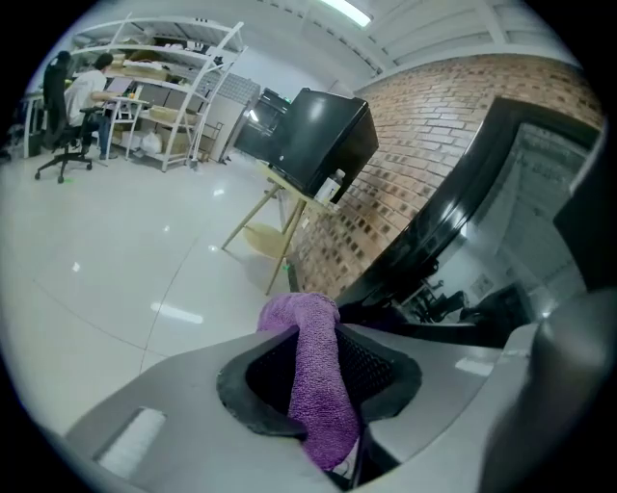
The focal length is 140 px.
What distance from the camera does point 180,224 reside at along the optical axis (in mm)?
941

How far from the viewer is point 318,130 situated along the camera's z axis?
54.4 centimetres

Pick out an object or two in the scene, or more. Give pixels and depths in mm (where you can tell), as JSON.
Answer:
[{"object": "fridge", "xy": [463, 220]}, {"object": "cloth", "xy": [318, 376], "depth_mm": 69}, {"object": "wooden stand", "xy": [296, 206]}, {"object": "seated person", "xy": [88, 88]}]

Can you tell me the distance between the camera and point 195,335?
521mm

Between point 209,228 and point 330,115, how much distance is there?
1241 millimetres

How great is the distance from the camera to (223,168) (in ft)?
8.067

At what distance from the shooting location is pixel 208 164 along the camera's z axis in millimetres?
2252

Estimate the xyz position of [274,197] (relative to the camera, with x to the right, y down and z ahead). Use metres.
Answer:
(-0.785, -1.016, 2.838)

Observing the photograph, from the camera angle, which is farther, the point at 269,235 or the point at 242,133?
the point at 242,133

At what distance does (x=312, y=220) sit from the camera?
129.5 cm

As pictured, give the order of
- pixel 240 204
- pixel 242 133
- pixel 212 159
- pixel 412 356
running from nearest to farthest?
pixel 412 356 → pixel 240 204 → pixel 212 159 → pixel 242 133

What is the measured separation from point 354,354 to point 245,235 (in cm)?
98.1

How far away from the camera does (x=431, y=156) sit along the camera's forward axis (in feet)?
1.684

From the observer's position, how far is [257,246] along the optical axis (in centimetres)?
91.3

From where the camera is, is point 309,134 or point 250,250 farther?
point 250,250

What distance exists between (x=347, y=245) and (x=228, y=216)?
4.292ft

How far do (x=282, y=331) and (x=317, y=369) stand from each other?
0.033 meters

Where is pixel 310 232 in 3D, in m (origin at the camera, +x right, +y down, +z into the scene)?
(-0.015, -0.128, 1.248)
